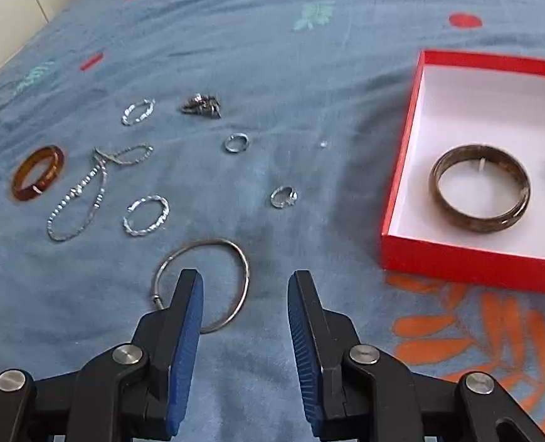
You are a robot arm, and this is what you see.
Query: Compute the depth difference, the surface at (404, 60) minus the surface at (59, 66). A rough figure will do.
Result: -221 millimetres
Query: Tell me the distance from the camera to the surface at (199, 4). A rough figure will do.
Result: 585 millimetres
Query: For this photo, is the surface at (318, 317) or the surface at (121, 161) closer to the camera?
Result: The surface at (318, 317)
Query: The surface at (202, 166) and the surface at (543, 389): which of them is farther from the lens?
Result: The surface at (202, 166)
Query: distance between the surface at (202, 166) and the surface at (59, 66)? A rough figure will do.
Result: 471 millimetres
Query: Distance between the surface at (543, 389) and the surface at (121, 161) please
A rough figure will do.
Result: 378 millimetres
